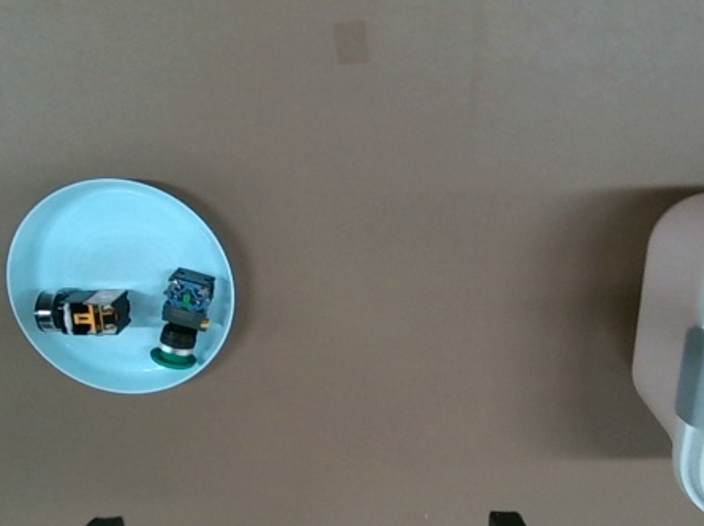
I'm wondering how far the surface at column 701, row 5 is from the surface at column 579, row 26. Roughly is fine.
About 9 cm, straight-line.
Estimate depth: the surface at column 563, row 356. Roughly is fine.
54 cm, roughly.
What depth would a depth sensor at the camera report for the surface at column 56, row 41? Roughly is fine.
47 cm from the camera.
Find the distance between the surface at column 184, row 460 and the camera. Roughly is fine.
Depth: 56 cm.
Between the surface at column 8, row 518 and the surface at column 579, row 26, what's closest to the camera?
Should be the surface at column 579, row 26.
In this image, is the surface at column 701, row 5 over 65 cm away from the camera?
no
